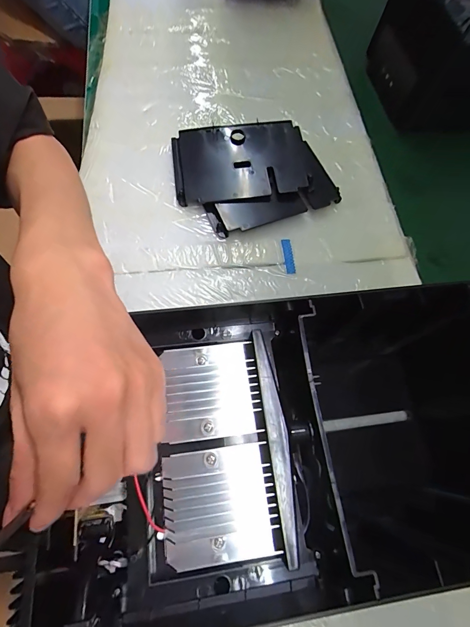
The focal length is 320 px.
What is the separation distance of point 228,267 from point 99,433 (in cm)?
28.1

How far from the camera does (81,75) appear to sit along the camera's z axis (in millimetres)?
1056

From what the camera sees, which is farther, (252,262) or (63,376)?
(252,262)

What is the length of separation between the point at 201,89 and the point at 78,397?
22.01 inches

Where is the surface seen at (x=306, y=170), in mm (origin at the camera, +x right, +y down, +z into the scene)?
(98, -196, 444)

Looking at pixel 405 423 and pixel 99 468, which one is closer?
pixel 99 468

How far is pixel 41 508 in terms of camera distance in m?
0.15

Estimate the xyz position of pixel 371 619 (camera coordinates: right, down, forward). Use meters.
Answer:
(0.118, 0.266, 0.281)

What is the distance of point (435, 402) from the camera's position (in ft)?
1.15

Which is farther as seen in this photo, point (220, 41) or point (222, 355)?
point (220, 41)

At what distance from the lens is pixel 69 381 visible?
14.1 cm

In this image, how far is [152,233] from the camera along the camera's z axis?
41.4 cm

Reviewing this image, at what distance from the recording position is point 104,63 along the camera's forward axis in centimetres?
55.1

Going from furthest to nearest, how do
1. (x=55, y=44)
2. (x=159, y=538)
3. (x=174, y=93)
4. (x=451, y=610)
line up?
(x=55, y=44), (x=174, y=93), (x=451, y=610), (x=159, y=538)

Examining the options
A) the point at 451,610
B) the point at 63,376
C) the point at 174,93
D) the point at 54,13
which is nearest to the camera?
the point at 63,376

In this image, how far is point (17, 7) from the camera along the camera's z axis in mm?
962

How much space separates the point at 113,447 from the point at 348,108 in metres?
0.61

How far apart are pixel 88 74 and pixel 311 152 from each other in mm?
389

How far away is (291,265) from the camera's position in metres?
0.41

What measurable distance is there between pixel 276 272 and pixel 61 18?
3.576 feet

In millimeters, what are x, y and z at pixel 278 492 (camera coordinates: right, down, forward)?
(29, 117, 212)

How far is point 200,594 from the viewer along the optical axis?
0.21 m

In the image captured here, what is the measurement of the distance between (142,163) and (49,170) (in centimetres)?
21.5
